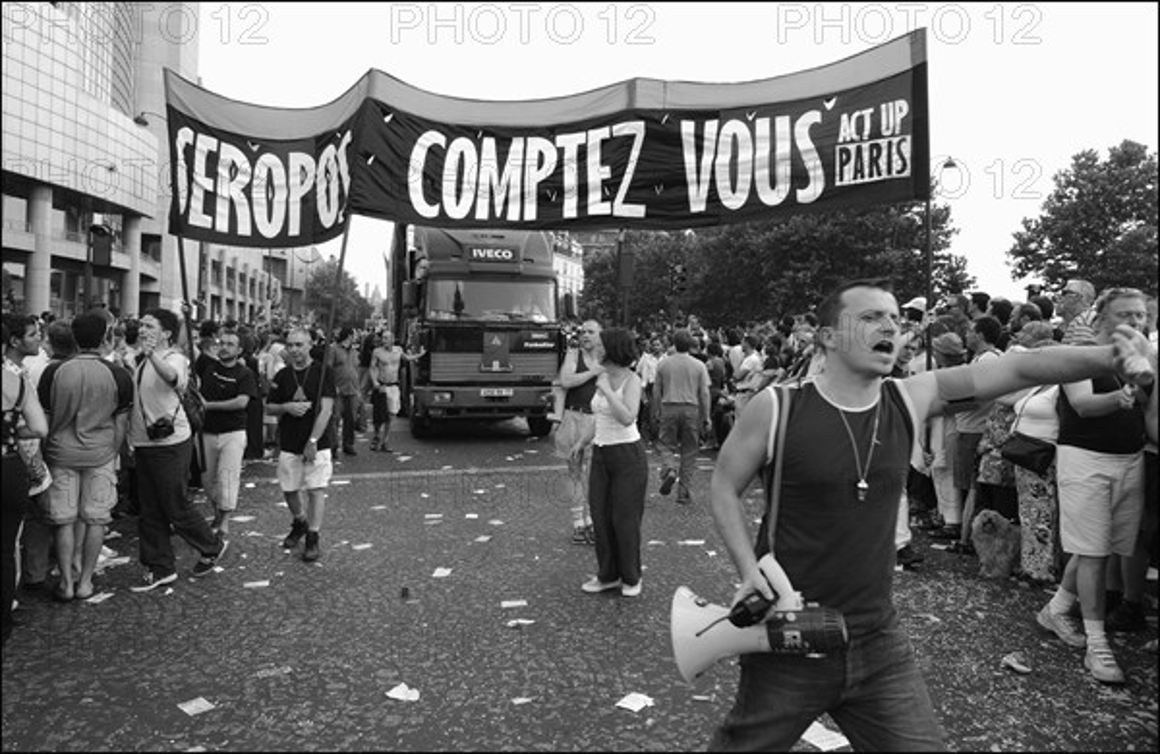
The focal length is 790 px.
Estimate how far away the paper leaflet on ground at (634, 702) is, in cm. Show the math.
Edge pixels: (619, 699), (654, 705)
Physical size ≈ 17.2 cm
Size in pixels = √((654 − 619)² + (705 − 699)²) = 36 px
Depth = focal length × physical size ÷ size in pixels = 790 × 17.2 ÷ 36 = 377.4 cm
